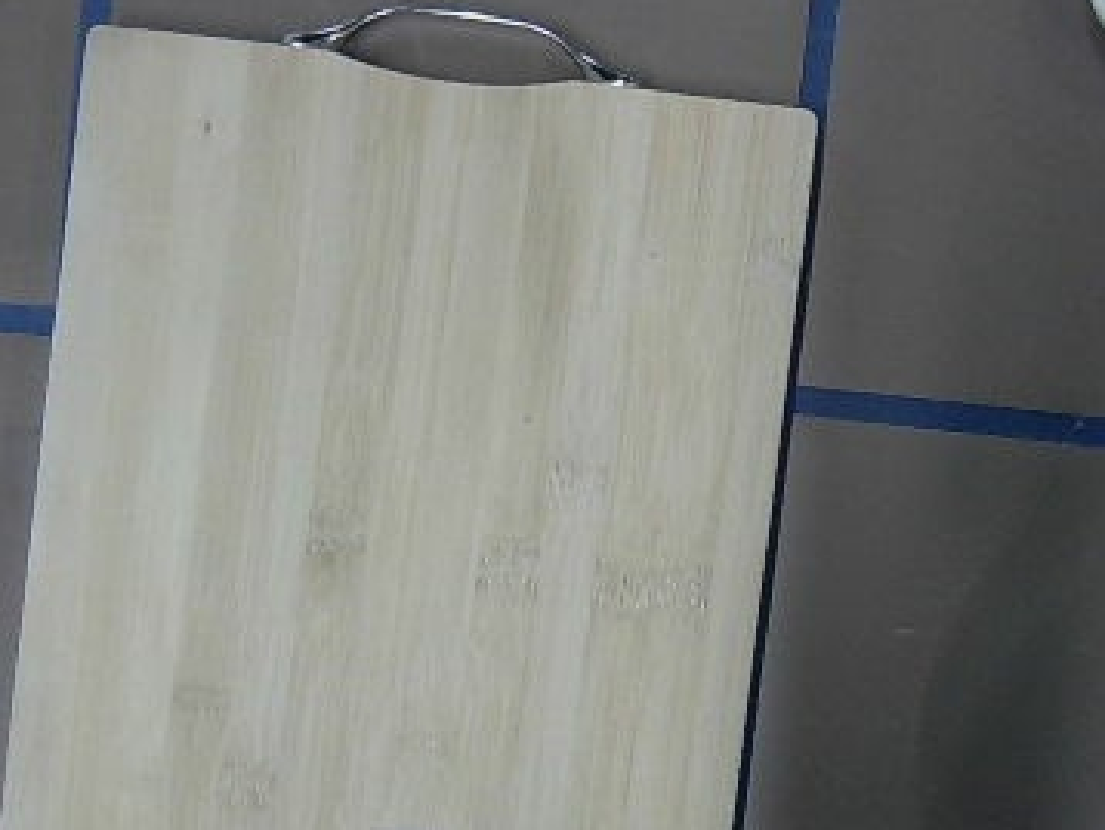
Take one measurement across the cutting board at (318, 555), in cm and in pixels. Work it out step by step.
Physical size ≈ 24.5 cm
Opposite edges: (32, 521), (761, 610)
Apparent size = √((761 - 32)² + (610 - 521)²) = 734 px
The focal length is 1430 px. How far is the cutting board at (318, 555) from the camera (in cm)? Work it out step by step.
Distance = focal length × physical size / apparent size = 1430 × 24.5 / 734 = 47.7 cm
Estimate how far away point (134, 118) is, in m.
0.473
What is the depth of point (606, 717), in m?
0.474
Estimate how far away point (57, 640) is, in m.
0.476
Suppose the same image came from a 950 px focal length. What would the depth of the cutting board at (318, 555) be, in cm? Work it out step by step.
Distance = focal length × physical size / apparent size = 950 × 24.5 / 734 = 31.7 cm
